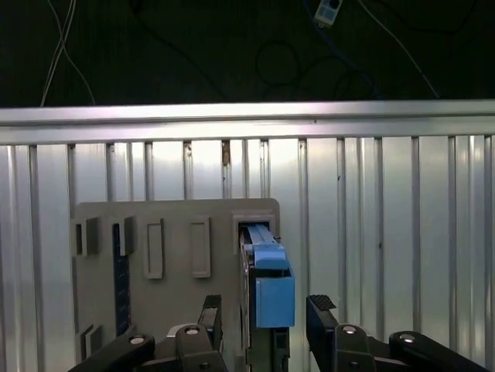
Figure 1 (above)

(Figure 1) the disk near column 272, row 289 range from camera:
160 mm.
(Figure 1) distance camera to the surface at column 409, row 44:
1159 mm.
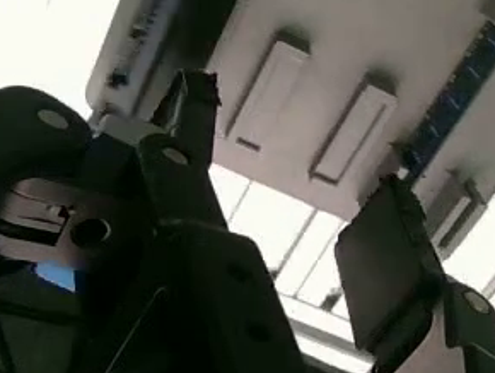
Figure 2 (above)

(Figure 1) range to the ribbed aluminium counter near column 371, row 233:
322 mm.
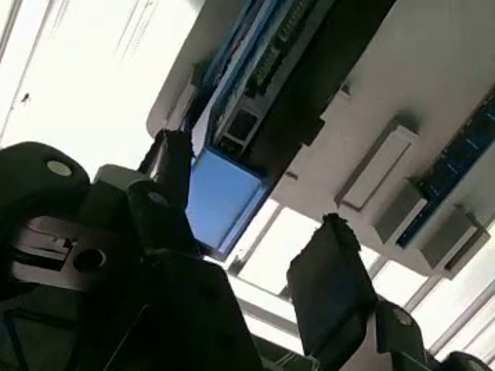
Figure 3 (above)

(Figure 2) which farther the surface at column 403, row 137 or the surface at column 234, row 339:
The surface at column 403, row 137.
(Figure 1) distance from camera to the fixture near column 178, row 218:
308 mm.
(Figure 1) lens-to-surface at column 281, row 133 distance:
318 mm.
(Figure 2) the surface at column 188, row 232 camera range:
92 mm.
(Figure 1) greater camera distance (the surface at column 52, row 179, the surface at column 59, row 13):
The surface at column 59, row 13.
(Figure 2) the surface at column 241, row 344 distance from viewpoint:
76 mm.
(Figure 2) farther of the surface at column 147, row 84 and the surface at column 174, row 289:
The surface at column 147, row 84.
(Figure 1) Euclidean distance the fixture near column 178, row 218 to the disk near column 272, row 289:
171 mm.
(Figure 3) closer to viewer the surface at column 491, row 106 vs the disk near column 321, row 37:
The disk near column 321, row 37.
